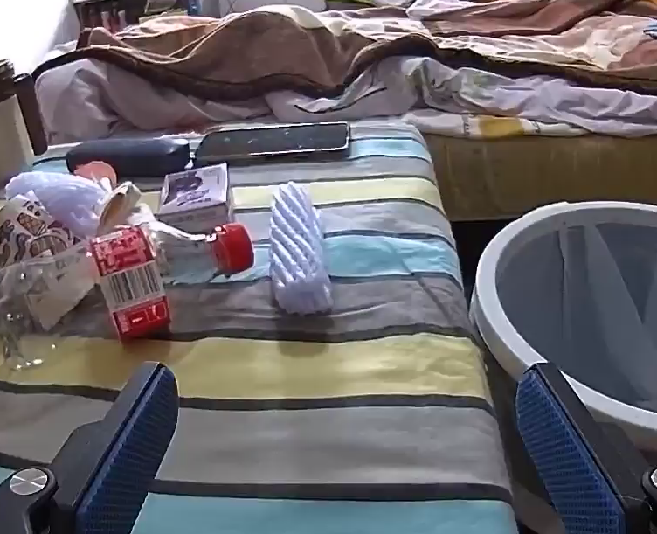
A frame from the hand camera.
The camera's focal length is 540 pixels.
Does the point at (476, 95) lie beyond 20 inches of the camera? Yes
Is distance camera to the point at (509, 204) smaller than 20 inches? No
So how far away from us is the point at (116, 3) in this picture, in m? 2.512 metres
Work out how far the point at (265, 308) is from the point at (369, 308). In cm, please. 6.0 centimetres
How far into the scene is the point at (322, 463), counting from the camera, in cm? 21.6 centimetres
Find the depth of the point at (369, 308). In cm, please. 30.5 centimetres
